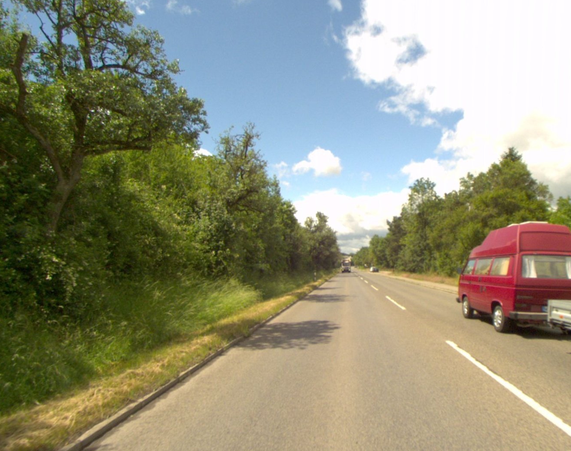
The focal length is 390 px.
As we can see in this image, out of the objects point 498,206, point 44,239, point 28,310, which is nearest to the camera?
point 28,310

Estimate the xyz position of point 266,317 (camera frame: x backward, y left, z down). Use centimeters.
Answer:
(-1186, 47, 280)

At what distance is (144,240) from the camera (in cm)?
1483

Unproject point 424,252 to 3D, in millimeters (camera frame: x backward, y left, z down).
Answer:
(-53205, -19912, 3795)

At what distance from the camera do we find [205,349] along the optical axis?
756cm

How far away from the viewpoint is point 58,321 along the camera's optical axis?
905cm

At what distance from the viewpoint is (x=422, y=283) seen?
1362 inches

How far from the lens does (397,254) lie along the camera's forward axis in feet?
226

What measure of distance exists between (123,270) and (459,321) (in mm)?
10856

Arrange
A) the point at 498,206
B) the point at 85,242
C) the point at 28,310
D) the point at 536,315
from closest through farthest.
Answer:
1. the point at 536,315
2. the point at 28,310
3. the point at 85,242
4. the point at 498,206

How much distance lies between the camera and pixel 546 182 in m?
35.2

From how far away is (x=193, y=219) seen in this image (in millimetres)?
20330

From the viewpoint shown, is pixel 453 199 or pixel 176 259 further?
pixel 453 199

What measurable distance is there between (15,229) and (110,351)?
3.36 m

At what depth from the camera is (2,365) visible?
6.78 metres

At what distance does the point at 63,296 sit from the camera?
886 centimetres

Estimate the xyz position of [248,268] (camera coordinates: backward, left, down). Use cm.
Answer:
(-2334, 191, 259)

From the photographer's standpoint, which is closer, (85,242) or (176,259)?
(85,242)

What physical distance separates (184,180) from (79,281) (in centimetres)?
1356

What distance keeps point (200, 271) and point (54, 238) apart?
917 cm

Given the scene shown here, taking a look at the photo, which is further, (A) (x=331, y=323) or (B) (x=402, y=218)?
(B) (x=402, y=218)

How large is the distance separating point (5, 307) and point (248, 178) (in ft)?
38.1

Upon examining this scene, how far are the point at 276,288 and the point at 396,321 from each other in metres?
13.9
